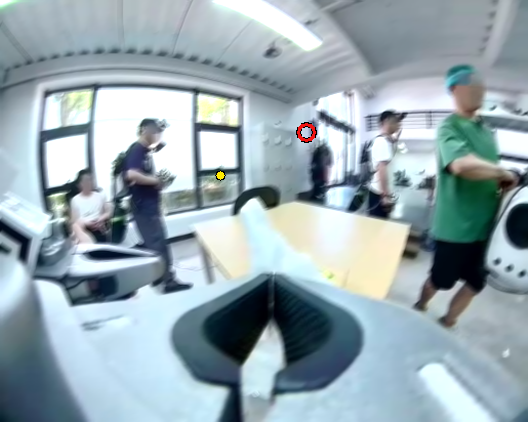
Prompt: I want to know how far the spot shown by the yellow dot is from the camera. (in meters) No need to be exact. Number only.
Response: 2.8

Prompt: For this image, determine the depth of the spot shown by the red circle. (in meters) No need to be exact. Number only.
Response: 3.6

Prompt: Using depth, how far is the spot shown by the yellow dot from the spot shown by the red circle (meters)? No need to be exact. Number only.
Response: 2.5

